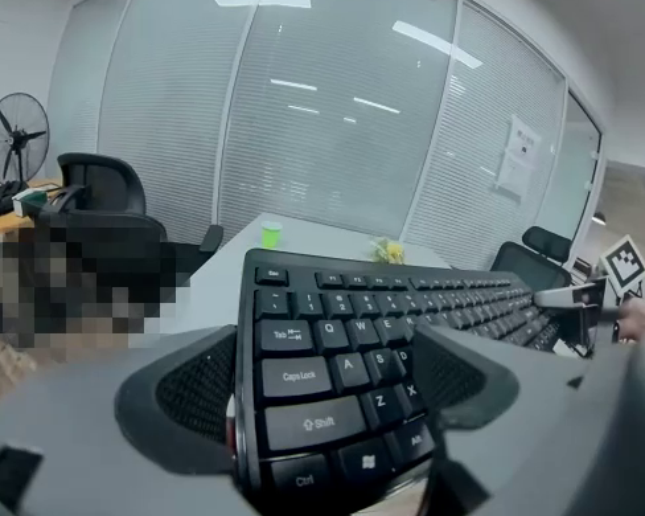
Input: What's the camera's distance to the point at <378, 99> (meters)? Just the number.
Output: 0.750
Input: Can you tell if the point at <307, 154> is closer to the camera than the point at <460, 221>?
Output: yes
Input: What's the z-distance of the point at <505, 192> from the camera (meters)? Just the number.
Output: 0.936
